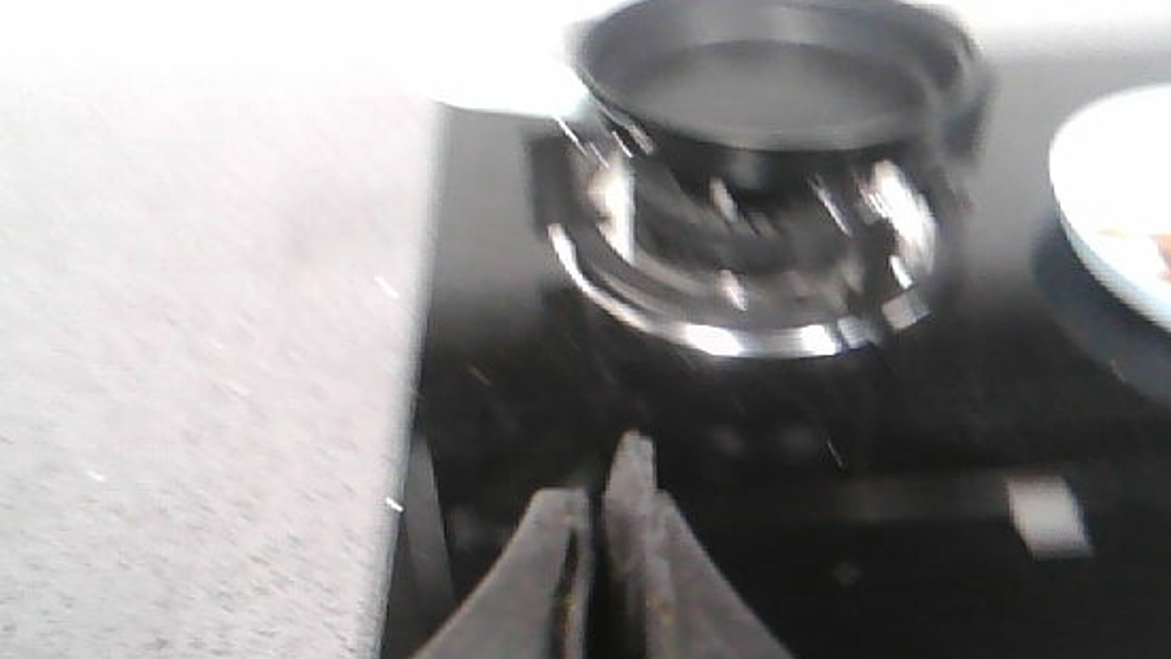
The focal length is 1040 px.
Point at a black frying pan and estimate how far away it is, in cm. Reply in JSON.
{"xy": [751, 79], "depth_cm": 45.6}
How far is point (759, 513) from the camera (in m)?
0.347
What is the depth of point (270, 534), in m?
0.352
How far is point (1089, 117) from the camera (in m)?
0.513
